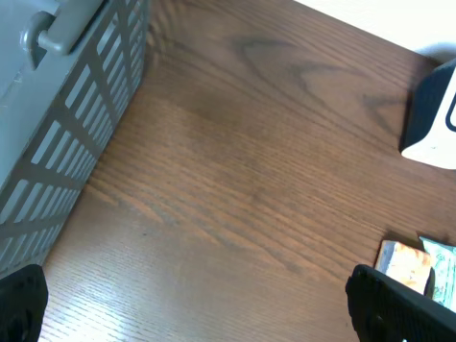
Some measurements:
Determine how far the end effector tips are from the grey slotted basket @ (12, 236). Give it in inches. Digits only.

5.8

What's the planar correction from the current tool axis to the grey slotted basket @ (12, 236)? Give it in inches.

left by 4.4 / down by 1.8

